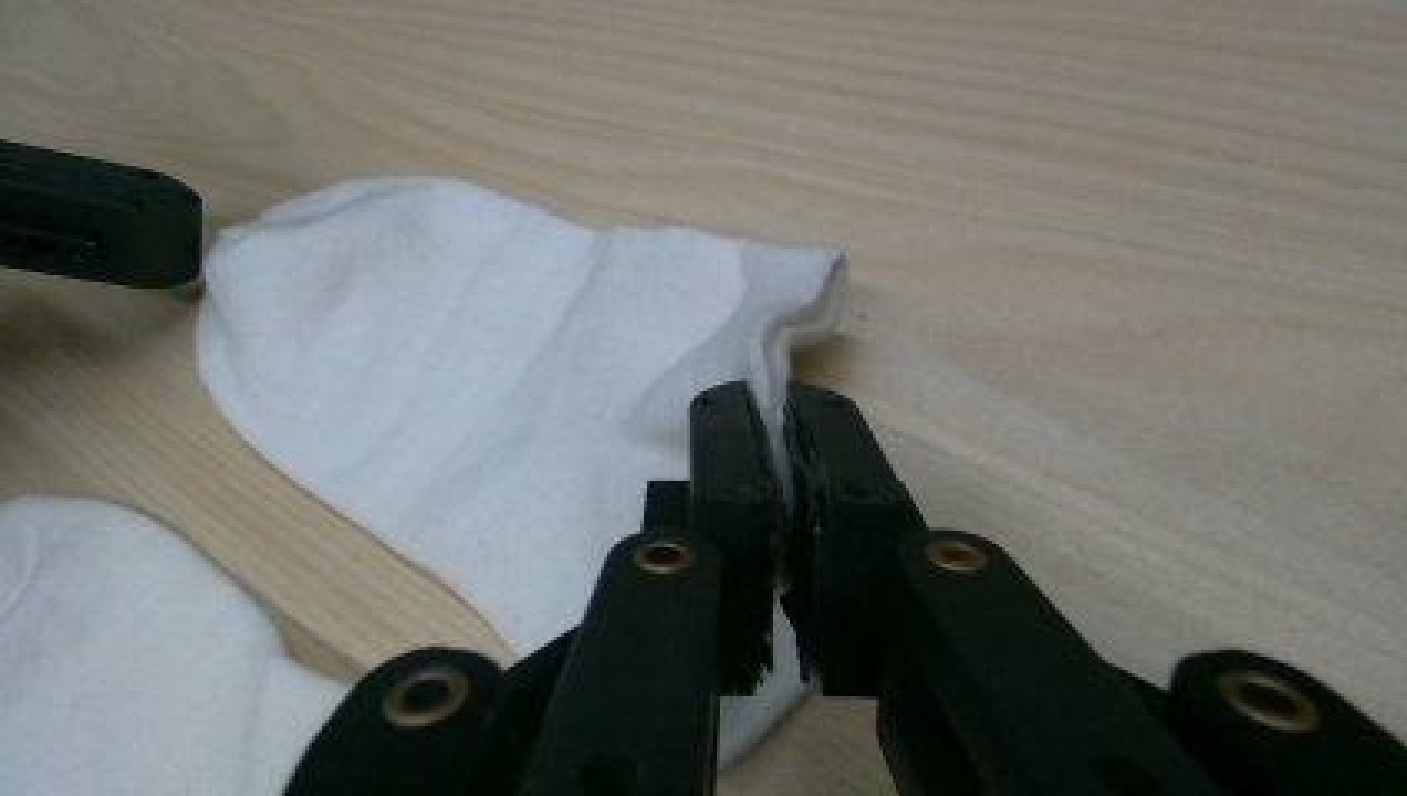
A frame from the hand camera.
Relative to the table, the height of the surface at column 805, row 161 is 0.0 cm.
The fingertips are 1.8 cm off the table.
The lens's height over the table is 11.9 cm.
